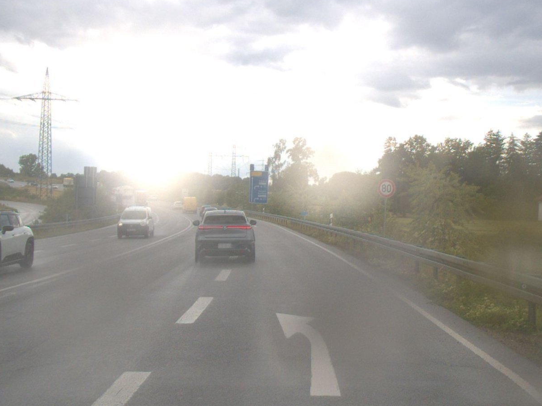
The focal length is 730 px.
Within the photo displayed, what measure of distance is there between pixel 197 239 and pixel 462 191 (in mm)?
26682

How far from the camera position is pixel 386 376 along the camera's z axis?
21.8 ft

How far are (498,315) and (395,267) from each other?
8.77 meters

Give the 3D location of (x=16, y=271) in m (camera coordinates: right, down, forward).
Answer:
(-6.35, 1.63, 18.37)

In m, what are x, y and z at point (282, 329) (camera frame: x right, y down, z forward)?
(0.15, 1.55, 9.29)

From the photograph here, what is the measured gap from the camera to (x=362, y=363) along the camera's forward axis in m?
7.14

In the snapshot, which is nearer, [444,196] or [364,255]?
[364,255]

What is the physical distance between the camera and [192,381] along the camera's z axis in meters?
6.51

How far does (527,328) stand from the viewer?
9.62m

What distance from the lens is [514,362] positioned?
717 cm

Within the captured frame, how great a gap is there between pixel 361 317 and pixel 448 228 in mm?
33795

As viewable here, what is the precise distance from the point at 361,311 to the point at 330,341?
2.47 m

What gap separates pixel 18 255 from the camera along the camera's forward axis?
1875 centimetres

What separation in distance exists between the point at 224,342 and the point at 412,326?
2521 mm

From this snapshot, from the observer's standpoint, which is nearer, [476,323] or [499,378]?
[499,378]

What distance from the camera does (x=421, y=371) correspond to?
22.6 ft

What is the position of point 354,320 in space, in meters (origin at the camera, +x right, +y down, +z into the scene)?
(1.16, 1.55, 10.00)

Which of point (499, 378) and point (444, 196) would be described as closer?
point (499, 378)

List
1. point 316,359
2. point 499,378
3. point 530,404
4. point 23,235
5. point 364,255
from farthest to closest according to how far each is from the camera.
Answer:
point 364,255, point 23,235, point 316,359, point 499,378, point 530,404

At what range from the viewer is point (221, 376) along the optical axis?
6673mm

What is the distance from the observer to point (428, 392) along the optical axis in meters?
6.03

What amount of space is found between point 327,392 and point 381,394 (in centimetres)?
48

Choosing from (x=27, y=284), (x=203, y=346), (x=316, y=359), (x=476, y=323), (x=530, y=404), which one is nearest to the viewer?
(x=530, y=404)
